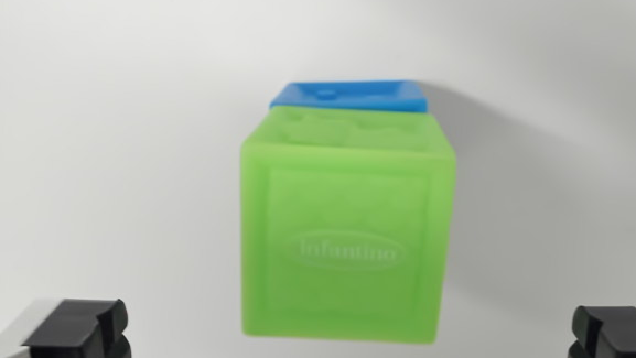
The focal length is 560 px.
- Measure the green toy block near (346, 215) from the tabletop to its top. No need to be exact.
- about 11 centimetres
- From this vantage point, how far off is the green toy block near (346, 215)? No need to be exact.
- about 14 centimetres
